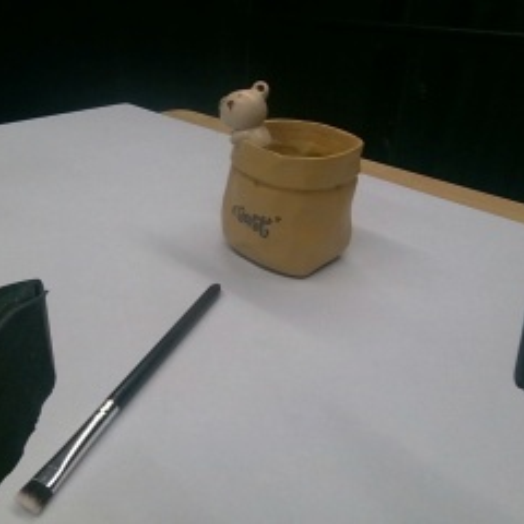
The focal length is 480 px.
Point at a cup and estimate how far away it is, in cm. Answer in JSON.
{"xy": [287, 201], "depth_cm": 26.9}
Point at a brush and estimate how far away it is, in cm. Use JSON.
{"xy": [138, 378], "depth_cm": 21.1}
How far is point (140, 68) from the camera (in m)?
1.42
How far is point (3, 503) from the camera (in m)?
0.16
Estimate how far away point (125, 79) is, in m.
1.40
